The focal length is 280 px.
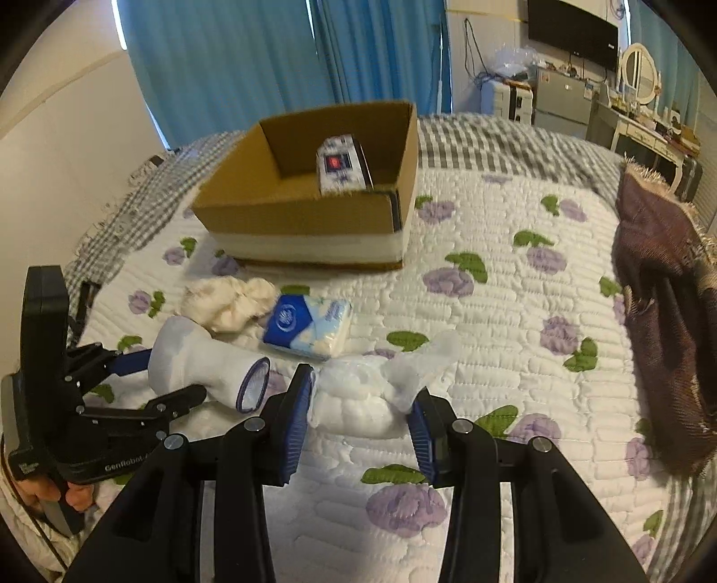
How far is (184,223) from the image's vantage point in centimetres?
41.4

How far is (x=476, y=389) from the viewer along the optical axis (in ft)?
0.610

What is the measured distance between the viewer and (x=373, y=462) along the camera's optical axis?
17.2cm

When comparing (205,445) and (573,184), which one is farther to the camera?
(573,184)

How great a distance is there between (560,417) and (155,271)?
530 mm

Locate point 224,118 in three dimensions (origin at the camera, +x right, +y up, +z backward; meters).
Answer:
(-0.595, 0.818, -0.934)

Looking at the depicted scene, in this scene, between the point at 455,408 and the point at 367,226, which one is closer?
the point at 455,408

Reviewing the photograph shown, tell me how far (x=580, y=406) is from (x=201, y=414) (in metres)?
0.330

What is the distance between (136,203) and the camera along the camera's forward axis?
21.78 inches

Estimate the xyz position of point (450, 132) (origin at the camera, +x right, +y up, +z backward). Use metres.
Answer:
(0.158, 0.289, -0.390)

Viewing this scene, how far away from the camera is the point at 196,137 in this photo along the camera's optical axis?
2.757ft

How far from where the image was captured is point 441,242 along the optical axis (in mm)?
285

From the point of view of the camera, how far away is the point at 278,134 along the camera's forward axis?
0.334 m

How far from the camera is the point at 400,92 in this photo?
163.0cm

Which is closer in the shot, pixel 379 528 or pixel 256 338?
pixel 379 528

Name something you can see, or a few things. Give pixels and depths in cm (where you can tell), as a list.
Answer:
- blue tissue pack (309, 328): 23.2 cm
- wrapped pack (343, 164): 24.9 cm
- flowered quilt (516, 314): 21.6 cm
- white bundled cloth (359, 399): 10.4 cm
- fluffy cream cloth (229, 301): 24.3 cm
- dark maroon blanket (663, 287)

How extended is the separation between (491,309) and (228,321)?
24.1 centimetres
